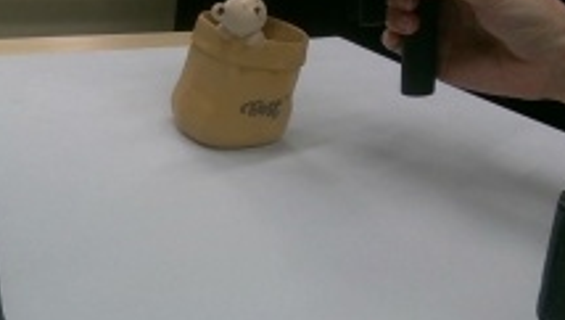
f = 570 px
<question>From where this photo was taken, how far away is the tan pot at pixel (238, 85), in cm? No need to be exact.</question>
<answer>36</answer>
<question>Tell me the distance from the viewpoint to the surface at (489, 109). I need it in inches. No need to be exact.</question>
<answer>24</answer>
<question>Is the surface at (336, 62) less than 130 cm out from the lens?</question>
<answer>yep</answer>
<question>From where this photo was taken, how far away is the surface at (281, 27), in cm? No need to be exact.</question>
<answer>41</answer>
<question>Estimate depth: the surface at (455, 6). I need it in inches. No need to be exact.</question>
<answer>16</answer>
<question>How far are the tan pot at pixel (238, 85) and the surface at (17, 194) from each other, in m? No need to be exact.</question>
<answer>0.15</answer>
